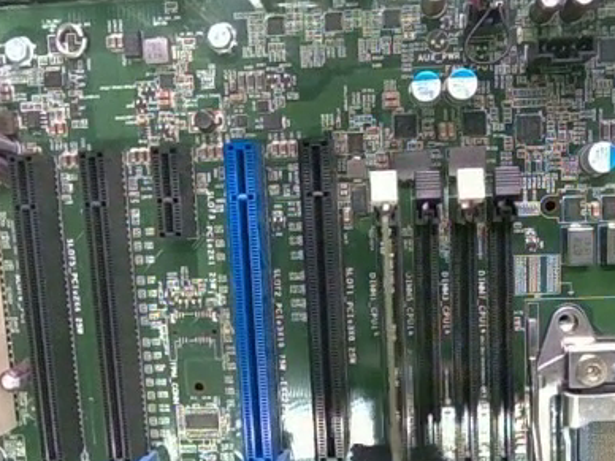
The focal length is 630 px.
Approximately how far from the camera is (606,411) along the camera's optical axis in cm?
16.0

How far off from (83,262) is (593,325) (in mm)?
148

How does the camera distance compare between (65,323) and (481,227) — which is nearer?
(481,227)

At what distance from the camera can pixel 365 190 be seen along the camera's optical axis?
0.576 feet

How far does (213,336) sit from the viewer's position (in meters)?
0.185

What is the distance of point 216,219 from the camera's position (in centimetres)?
18.3

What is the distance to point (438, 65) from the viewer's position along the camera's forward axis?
171mm

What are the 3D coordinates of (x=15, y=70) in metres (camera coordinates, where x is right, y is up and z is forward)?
(-0.083, 0.045, 0.191)

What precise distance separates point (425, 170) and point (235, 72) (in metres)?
0.060

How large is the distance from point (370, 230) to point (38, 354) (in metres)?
0.101

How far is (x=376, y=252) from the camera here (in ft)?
0.575

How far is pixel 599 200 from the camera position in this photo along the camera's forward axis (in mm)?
165

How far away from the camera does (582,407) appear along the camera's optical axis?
161mm

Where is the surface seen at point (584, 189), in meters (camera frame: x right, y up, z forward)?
(0.076, 0.011, 0.165)

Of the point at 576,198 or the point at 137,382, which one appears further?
the point at 137,382

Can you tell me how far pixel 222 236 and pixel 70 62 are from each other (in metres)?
0.066

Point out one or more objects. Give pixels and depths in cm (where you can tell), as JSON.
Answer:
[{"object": "motherboard", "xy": [186, 92], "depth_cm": 18.3}, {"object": "ram", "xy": [393, 409]}]
